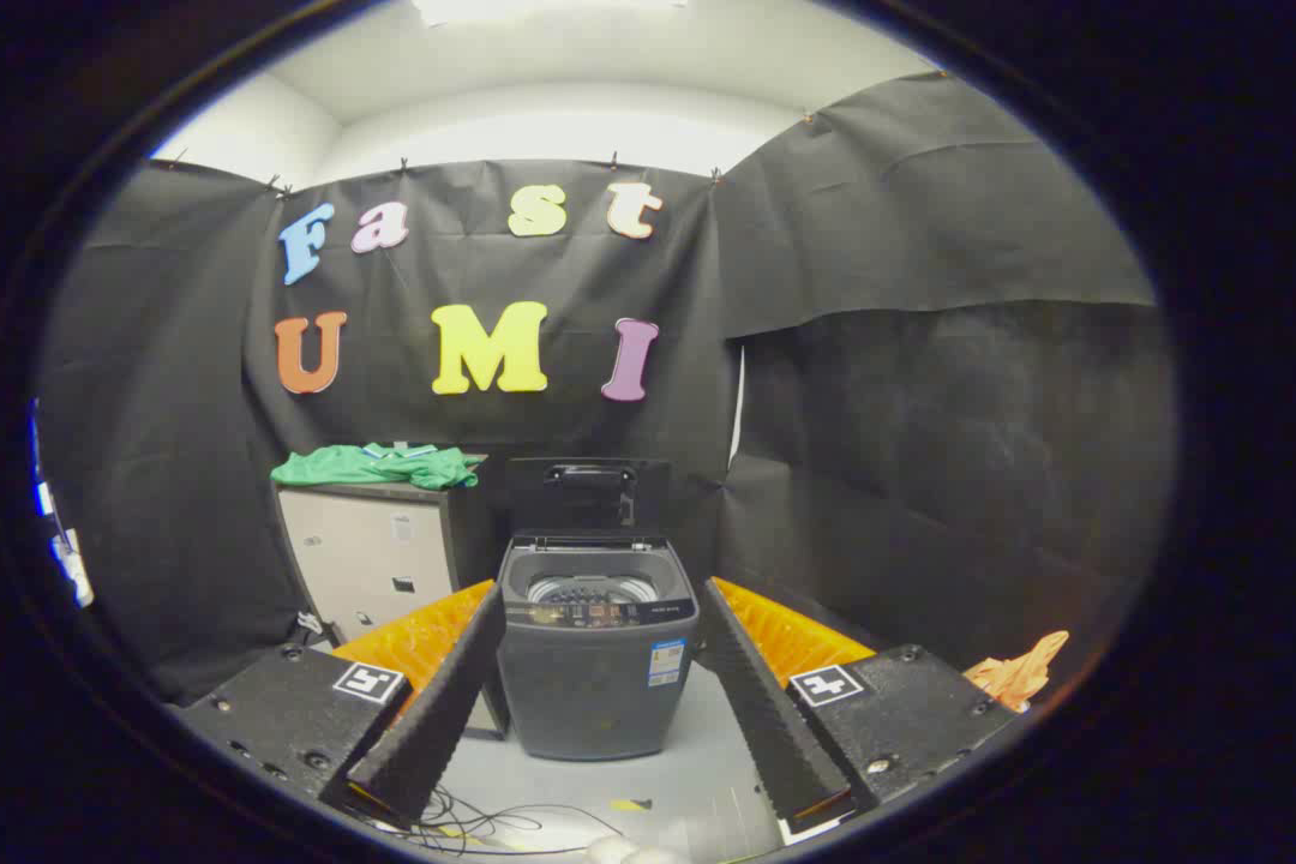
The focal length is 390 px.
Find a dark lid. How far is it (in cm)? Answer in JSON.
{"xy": [582, 496], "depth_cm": 85.0}
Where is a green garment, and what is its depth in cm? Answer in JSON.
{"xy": [342, 463], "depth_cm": 61.9}
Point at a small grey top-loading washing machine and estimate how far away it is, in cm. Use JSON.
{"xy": [598, 685], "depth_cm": 58.4}
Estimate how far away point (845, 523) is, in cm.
77.4
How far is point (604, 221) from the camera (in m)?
1.108
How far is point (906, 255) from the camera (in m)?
0.503
